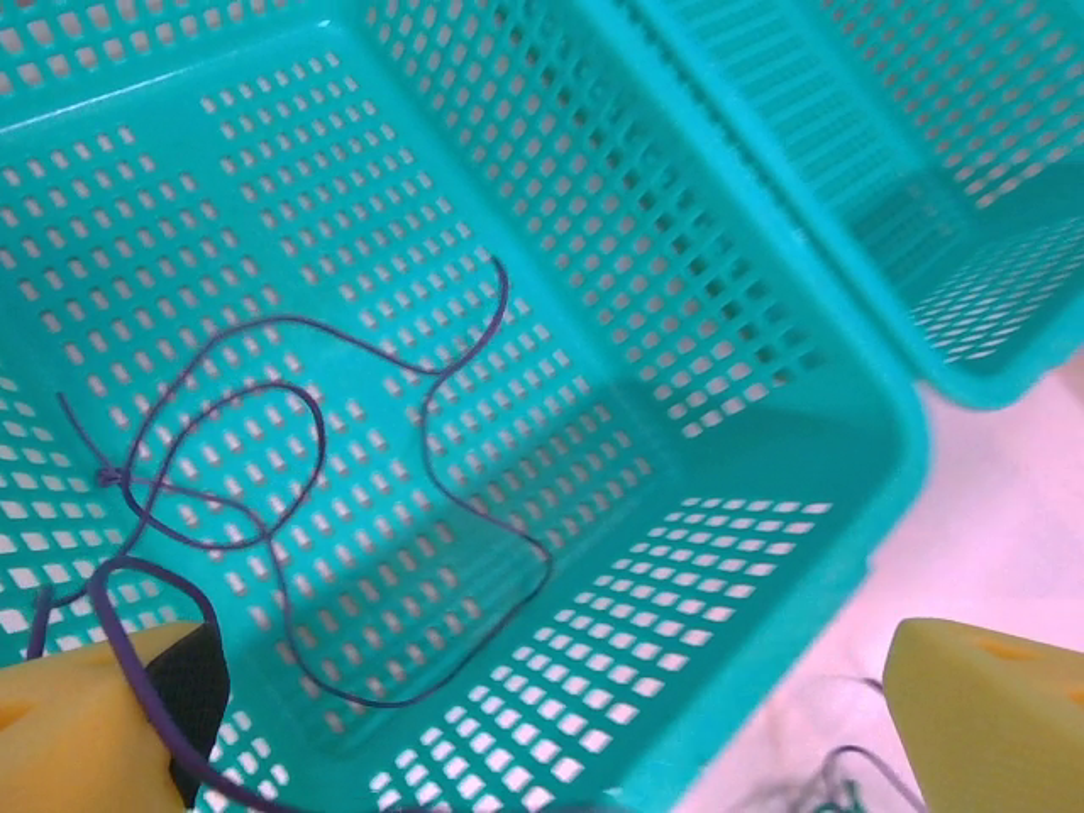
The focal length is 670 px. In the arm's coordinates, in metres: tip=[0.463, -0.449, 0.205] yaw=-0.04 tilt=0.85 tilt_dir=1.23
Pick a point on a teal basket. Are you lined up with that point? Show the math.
Teal basket: pixel (683, 407)
Going straight down, the gripper lands at: (411, 653)
Offset right in the image ≈ 0.110 m
Offset up in the image ≈ 0.099 m
Image right, in the arm's axes = (cos(yaw), sin(yaw)) = (cos(-0.04), sin(-0.04)) = (0.999, -0.040)
Image up, in the arm's axes = (-sin(yaw), cos(yaw)) = (0.040, 0.999)
Move = offset right × image right + offset up × image up = 0.110 × (0.999, -0.040) + 0.099 × (0.040, 0.999) = (0.114, 0.095) m
Goal = tip + move = (0.463, -0.449) + (0.114, 0.095) = (0.577, -0.354) m
Length of the move = √(0.114² + 0.095²) = 0.148 m
Lined up (within 0.02 m)? 0.148 ≥ 0.02, so no
